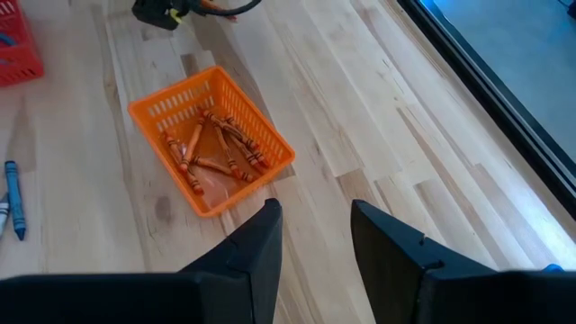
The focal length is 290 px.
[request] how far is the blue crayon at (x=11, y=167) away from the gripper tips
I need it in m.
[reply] The blue crayon at (x=11, y=167) is located 0.370 m from the end effector's fingertips.
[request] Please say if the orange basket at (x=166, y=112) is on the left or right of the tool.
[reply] Relative to my fingers, the orange basket at (x=166, y=112) is on my left.
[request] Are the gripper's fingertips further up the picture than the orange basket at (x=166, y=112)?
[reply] No.
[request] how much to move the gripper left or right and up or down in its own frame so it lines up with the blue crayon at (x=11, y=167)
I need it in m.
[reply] Aligning the claw with the blue crayon at (x=11, y=167) in the end effector's frame takes 0.313 m to the left and 0.059 m down.
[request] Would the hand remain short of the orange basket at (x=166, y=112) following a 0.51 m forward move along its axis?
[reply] no
